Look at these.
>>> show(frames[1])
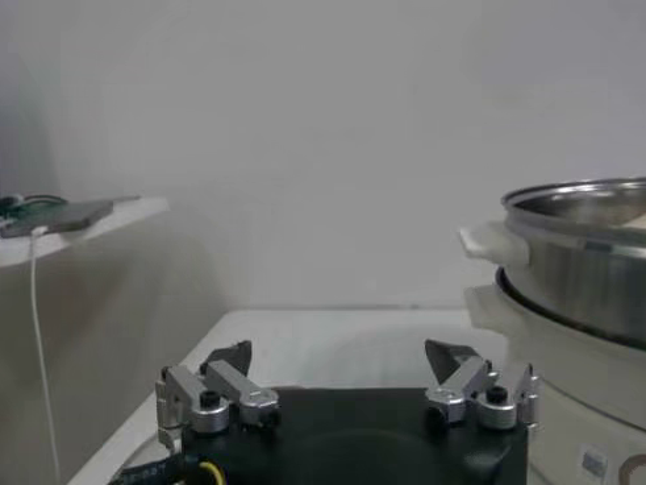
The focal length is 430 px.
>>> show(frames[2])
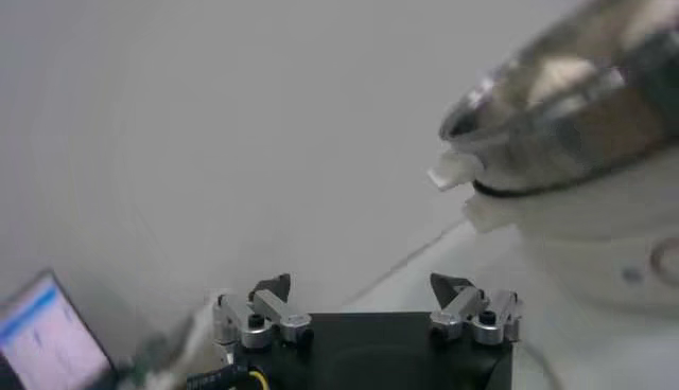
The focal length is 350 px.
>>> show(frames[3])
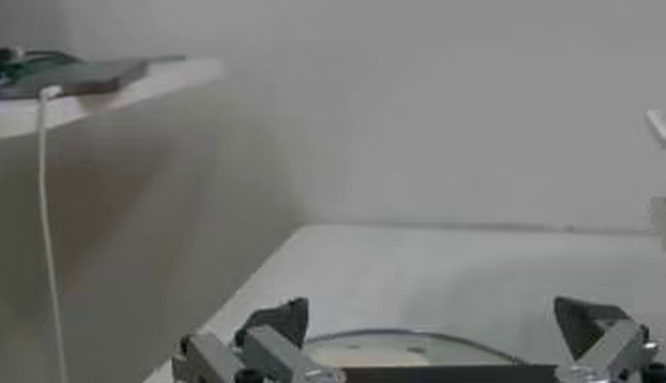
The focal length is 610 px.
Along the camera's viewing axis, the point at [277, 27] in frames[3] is 728 millimeters out.
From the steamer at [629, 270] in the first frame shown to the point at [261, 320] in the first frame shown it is 548 millimeters.
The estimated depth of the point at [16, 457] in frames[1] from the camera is 938 millimeters.
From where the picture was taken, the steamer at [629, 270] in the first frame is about 254 millimeters away.
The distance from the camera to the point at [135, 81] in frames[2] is 660 millimeters.
